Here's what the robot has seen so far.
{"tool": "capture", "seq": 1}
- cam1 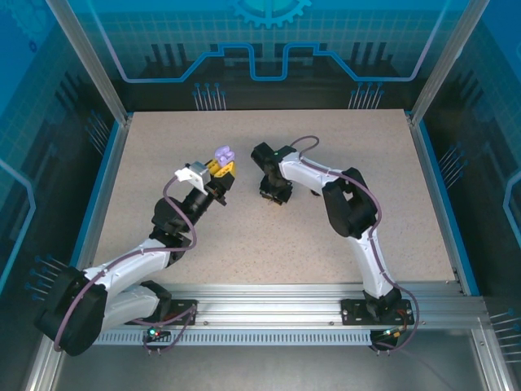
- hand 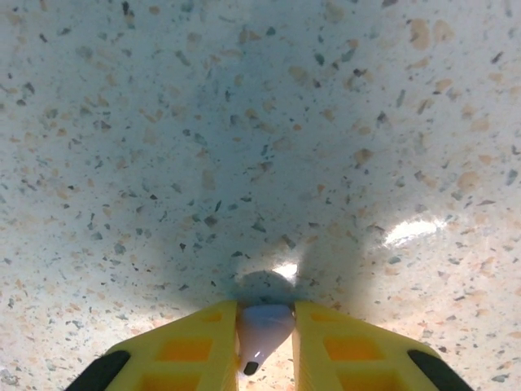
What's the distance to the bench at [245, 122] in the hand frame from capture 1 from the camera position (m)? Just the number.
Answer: 0.072
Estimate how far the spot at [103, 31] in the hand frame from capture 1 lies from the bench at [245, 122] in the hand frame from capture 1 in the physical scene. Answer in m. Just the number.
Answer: 0.036
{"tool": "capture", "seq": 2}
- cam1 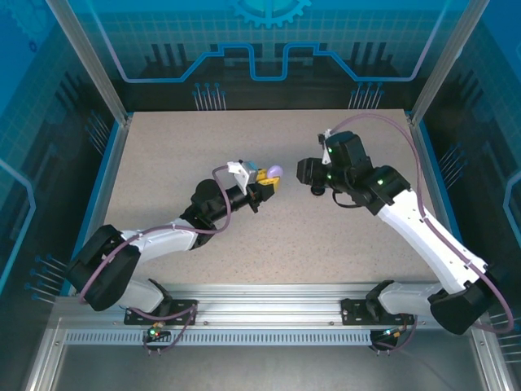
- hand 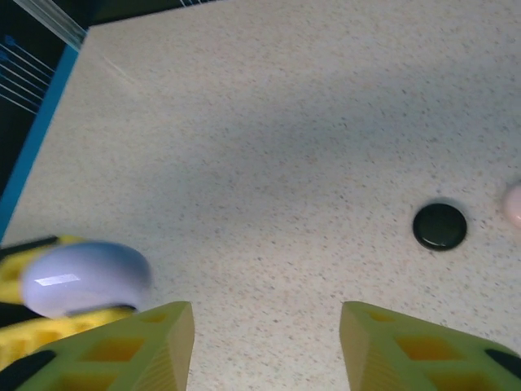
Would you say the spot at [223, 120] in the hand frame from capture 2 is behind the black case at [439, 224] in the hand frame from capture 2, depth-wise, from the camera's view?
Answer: yes
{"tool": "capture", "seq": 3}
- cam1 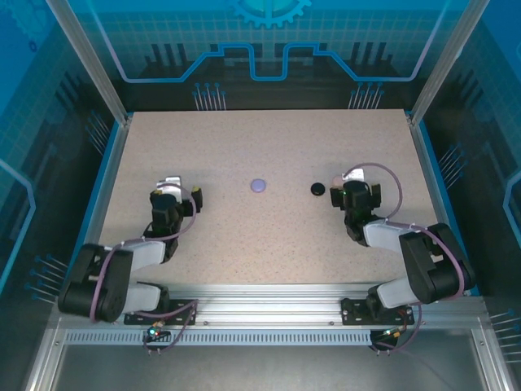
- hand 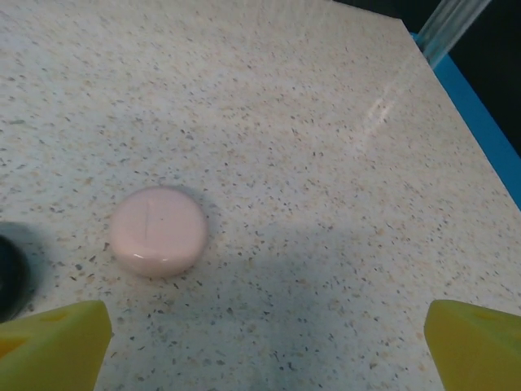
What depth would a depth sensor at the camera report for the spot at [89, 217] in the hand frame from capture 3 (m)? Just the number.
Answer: 0.170
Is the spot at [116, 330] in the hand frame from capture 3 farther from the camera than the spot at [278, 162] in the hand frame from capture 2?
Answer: no
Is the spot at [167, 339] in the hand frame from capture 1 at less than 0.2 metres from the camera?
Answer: yes
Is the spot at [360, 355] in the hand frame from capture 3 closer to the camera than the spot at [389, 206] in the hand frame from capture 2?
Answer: yes
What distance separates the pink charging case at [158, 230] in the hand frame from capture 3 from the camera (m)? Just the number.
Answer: 0.155
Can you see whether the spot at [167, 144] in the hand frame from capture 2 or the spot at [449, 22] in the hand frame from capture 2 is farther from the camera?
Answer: spot at [167, 144] in the hand frame from capture 2
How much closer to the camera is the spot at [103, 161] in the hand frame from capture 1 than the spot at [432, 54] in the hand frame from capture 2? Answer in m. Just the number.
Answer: 0.312
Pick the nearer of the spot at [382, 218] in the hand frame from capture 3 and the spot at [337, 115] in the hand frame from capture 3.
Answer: spot at [382, 218] in the hand frame from capture 3
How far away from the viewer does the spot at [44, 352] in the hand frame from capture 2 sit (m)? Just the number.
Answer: 0.063
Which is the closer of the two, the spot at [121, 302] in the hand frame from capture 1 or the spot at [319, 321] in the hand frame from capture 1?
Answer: spot at [319, 321] in the hand frame from capture 1
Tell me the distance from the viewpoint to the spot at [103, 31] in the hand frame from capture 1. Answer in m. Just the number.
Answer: 0.067
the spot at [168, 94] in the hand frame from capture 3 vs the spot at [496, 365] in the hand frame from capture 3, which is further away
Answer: spot at [168, 94] in the hand frame from capture 3
